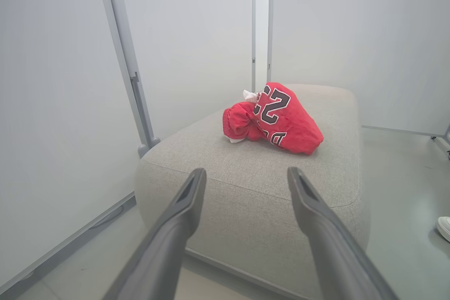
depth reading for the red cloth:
17.1 inches
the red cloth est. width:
4.8 inches
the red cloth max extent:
7.2 inches
